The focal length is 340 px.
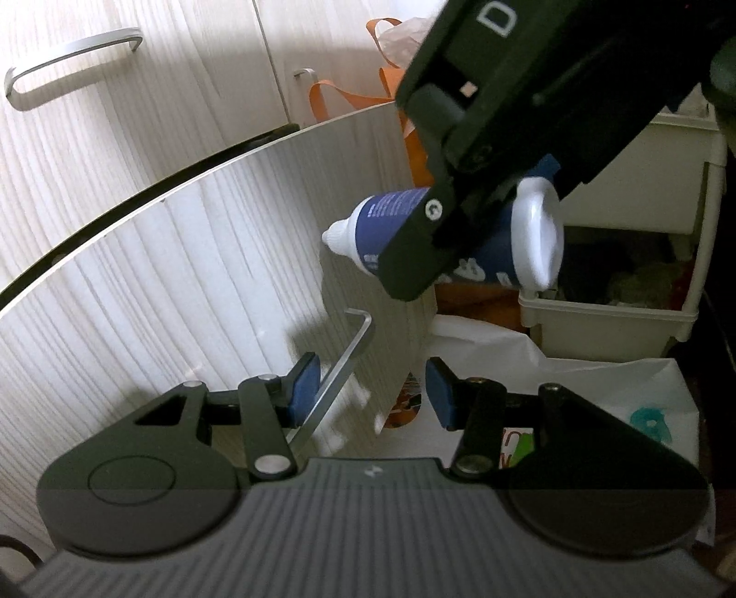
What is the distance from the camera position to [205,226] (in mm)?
133

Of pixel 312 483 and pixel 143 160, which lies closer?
pixel 312 483

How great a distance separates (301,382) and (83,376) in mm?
89

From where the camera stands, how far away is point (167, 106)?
10.27 inches

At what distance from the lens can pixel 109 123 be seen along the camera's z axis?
8.27 inches

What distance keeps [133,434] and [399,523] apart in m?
0.063

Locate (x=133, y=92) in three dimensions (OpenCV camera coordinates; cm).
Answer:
(-23.8, -21.4, 22.4)

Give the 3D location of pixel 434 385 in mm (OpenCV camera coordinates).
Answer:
(24, 30, 131)

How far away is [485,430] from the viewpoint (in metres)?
0.076

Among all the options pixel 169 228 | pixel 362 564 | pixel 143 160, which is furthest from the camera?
pixel 143 160

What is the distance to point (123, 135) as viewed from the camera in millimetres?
226

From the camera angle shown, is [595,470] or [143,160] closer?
[595,470]

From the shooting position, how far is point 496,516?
4.7 cm

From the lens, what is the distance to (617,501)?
4.4 cm

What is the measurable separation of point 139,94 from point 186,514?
0.369 m

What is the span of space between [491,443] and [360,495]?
0.033m

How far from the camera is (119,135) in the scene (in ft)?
0.731
